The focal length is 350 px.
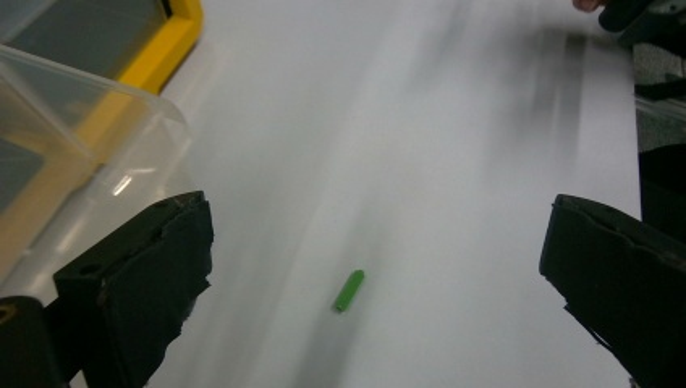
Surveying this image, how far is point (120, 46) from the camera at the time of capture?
0.213m

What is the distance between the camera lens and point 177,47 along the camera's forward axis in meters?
0.243

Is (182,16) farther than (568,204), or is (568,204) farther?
(182,16)

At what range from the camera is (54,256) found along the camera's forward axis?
193 mm

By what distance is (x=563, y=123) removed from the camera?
0.891 ft

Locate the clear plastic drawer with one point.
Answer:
[73,146]

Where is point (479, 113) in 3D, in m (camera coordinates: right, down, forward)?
(0.104, -0.062, 0.268)

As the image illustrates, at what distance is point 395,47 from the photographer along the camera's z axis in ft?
0.953

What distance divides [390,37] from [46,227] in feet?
0.891

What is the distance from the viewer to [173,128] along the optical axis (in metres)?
0.123

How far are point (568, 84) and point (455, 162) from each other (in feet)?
0.445

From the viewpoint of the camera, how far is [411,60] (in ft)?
0.939

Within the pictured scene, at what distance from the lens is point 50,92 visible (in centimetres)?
13.8

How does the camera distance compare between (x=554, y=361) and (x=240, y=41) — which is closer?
(x=554, y=361)

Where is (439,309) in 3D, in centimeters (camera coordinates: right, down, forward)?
(5.5, 6.7, 20.2)

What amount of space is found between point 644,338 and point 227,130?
9.19 inches

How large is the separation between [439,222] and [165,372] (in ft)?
0.574

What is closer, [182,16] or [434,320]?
[434,320]
